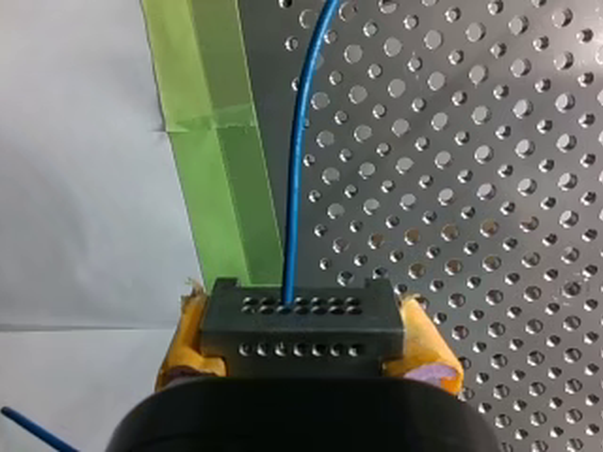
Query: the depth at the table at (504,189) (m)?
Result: About 0.302 m.
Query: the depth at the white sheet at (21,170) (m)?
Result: About 0.335 m.
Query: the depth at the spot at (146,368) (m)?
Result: About 0.363 m.
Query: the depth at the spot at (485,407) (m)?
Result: About 0.342 m.
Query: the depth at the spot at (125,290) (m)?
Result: About 0.348 m.
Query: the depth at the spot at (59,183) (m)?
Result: About 0.333 m.
